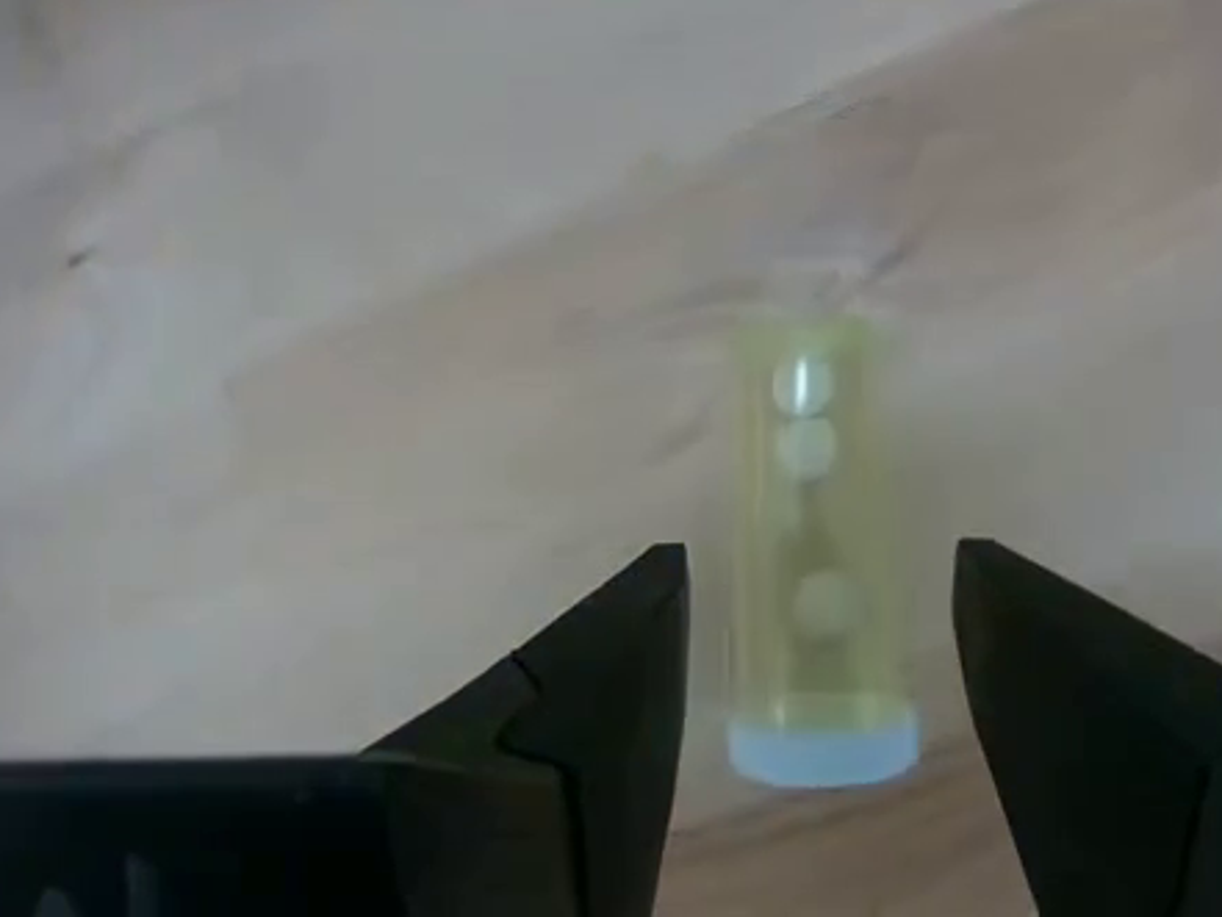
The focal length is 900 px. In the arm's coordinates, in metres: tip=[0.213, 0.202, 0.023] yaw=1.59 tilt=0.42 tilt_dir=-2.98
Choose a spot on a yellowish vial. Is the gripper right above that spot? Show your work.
Yellowish vial: at (810, 555)
Spot straight below the gripper: (816, 562)
Error right in the image ≈ -0.001 m
Error up in the image ≈ 0.001 m
Image right, in the arm's axes = (cos(yaw), sin(yaw)) = (cos(1.59), sin(1.59)) = (-0.019, 1.000)
Image up, in the arm's axes = (-sin(yaw), cos(yaw)) = (-1.000, -0.019)
Move = error right × image right + error up × image up = -0.001 × (-0.019, 1.000) + 0.001 × (-1.000, -0.019) = (-0.001, -0.001) m
Goal = tip + move = (0.213, 0.202) + (-0.001, -0.001) = (0.212, 0.201) m
Length of the move = √((-0.001)² + (-0.001)²) = 0.001 m
Lined up (within 0.02 m)? 0.001 < 0.02, so yes
